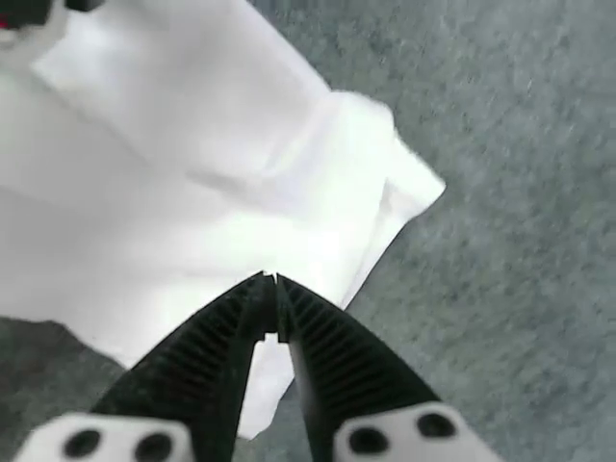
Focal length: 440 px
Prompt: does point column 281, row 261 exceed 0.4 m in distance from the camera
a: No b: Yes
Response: a

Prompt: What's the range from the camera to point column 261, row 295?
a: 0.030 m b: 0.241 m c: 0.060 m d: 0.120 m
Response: d

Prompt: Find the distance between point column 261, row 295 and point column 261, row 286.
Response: 0.006 m

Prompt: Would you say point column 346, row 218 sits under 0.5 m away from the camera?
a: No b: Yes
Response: b

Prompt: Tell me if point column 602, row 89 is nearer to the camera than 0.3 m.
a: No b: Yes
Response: b

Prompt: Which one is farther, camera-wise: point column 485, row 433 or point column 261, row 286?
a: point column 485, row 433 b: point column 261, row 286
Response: a

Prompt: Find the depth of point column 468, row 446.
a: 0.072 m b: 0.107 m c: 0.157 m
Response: a

